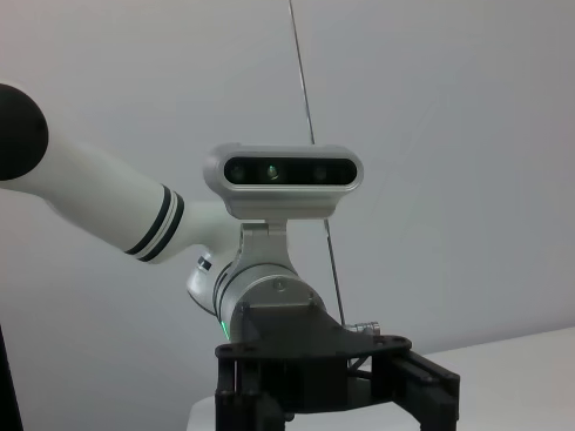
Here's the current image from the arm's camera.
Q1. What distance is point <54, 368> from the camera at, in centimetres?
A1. approx. 82.8 centimetres

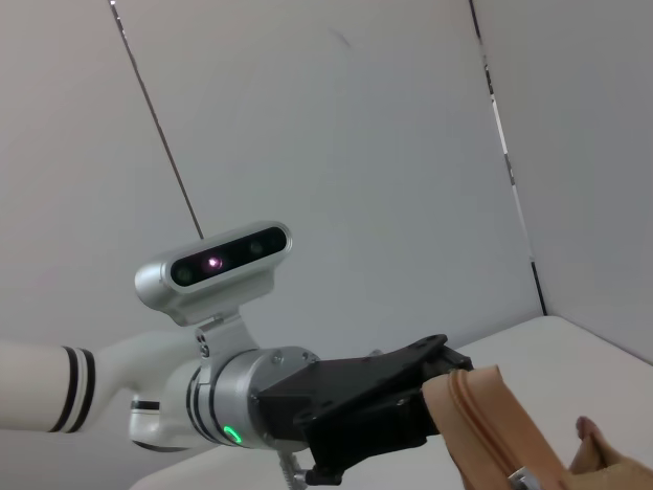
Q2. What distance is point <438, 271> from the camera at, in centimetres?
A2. approx. 85.4 centimetres

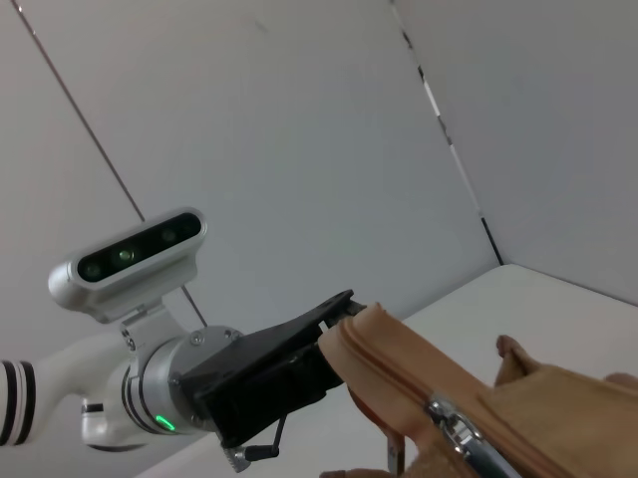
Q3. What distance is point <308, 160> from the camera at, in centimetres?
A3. approx. 78.8 centimetres

